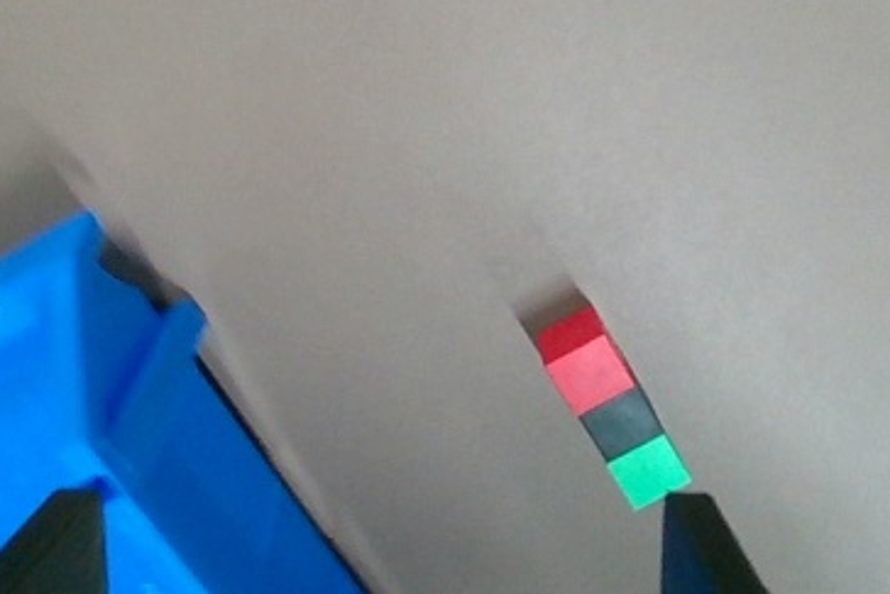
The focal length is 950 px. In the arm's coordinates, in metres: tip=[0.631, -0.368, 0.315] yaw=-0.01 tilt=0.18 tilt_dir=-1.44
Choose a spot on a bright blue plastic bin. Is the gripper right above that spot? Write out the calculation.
Bright blue plastic bin: pixel (199, 575)
Where the gripper would land: (407, 153)
Offset right in the image ≈ -0.077 m
Offset up in the image ≈ -0.119 m
Image right, in the arm's axes = (cos(yaw), sin(yaw)) = (cos(-0.01), sin(-0.01)) = (1.000, -0.010)
Image up, in the arm's axes = (-sin(yaw), cos(yaw)) = (0.010, 1.000)
Move = offset right × image right + offset up × image up = -0.077 × (1.000, -0.010) + (-0.119) × (0.010, 1.000) = (-0.078, -0.118) m
Target = tip + move = (0.631, -0.368) + (-0.078, -0.118) = (0.553, -0.486) m
Length of the move = √((-0.078)² + (-0.118)²) = 0.141 m
Lined up (within 0.02 m)? 0.141 ≥ 0.02, so no
